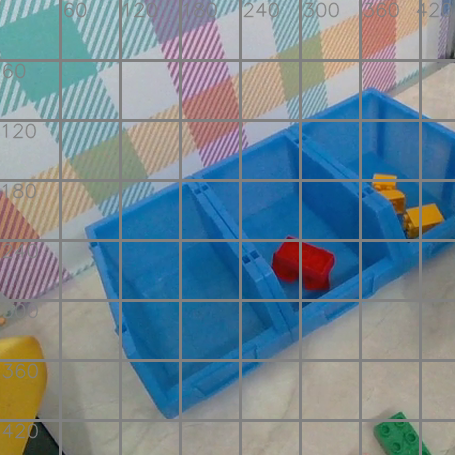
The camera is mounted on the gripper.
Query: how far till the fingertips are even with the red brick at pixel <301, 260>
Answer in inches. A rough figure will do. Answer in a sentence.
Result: Looking down the gripper's axis, the fingertips are behind the red brick at pixel <301, 260> by 14 inches.
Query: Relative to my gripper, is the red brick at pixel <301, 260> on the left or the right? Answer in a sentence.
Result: In this image, the red brick at pixel <301, 260> sits on the gripper's right.
